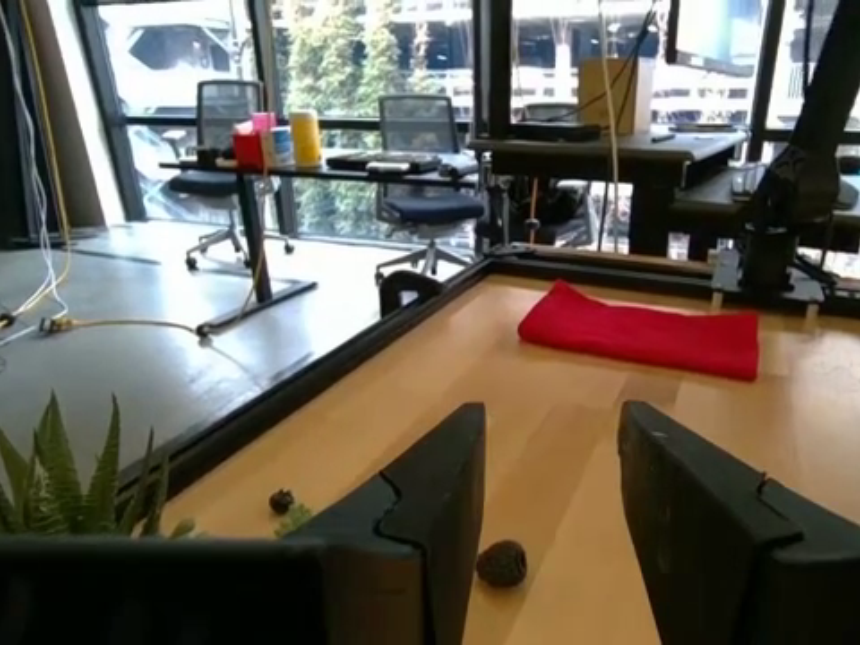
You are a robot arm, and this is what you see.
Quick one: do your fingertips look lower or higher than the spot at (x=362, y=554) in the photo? higher
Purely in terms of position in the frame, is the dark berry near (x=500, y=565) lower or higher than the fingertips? lower
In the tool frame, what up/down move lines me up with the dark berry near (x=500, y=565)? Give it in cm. down 17.5 cm
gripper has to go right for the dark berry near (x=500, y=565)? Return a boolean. false
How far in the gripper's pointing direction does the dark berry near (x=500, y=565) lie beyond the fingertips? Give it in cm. 15.7 cm
